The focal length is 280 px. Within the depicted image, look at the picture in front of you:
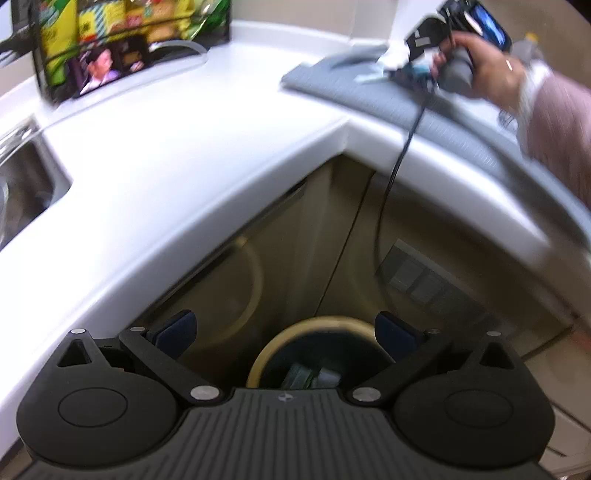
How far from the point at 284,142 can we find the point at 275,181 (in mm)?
38

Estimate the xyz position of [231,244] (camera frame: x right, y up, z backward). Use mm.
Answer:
(-48, 2, -226)

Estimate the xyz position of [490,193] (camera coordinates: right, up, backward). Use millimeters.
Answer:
(197, 52, -213)

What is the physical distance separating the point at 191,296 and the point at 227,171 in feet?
0.346

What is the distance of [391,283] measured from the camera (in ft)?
1.312

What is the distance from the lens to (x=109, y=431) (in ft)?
0.127

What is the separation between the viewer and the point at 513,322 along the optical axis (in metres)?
0.278

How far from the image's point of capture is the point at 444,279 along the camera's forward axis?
12.82 inches

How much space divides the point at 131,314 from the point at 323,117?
9.64 inches

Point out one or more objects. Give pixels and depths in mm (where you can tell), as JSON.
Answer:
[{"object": "steel sink", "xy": [22, 174]}, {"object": "grey mat", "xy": [369, 96], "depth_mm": 261}, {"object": "white counter", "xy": [166, 155], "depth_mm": 200}, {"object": "round trash bin", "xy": [318, 355], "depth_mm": 553}]

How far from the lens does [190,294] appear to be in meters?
0.214

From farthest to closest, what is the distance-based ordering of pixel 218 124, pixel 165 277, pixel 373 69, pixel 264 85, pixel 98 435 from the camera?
pixel 373 69 → pixel 264 85 → pixel 218 124 → pixel 165 277 → pixel 98 435

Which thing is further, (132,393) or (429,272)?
(429,272)

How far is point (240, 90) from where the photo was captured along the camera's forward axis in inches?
11.62

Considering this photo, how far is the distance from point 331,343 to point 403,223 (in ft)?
0.991

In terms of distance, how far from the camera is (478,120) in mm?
334

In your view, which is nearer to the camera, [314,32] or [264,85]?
[264,85]

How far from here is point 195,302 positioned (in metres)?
0.225
